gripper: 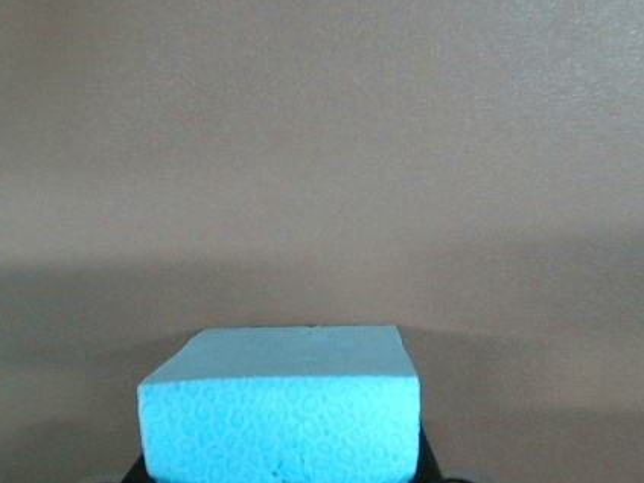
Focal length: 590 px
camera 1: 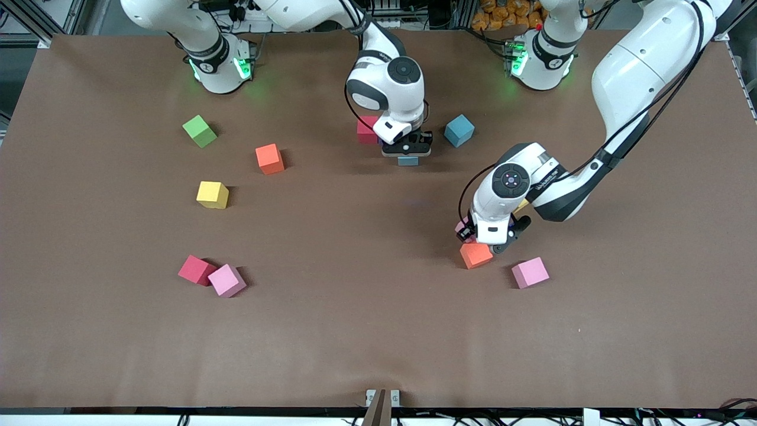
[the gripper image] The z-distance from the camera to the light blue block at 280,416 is 123 mm.
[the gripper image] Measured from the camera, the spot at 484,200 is 177 mm away.
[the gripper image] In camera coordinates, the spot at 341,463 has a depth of 123 mm.
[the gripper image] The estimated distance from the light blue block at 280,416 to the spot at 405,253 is 75 mm.
